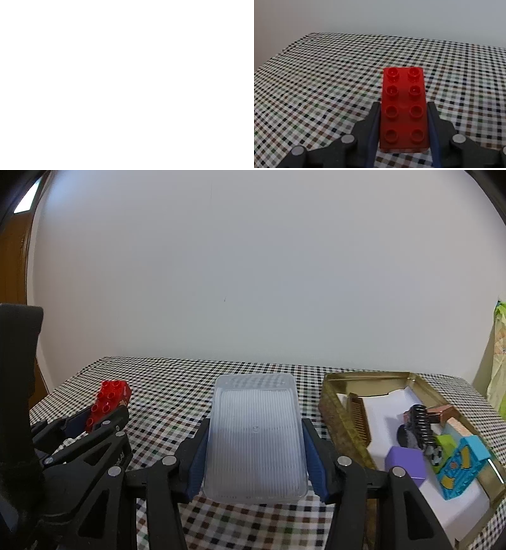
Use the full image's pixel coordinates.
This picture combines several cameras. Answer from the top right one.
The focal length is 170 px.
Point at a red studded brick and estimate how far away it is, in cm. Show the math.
Location: (403, 110)
Edge pixels: (380, 110), (427, 109)
Apparent size = √((427 − 380)² + (110 − 109)²) = 47 px
Actual size ≈ 3.2 cm
Depth = focal length × actual size / apparent size = 170 × 3.2 / 47 = 11.6 cm
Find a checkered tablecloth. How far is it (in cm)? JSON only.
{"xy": [298, 96], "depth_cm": 28.8}
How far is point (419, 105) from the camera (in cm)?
11.1
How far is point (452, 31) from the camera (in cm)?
46.2
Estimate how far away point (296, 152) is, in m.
0.061
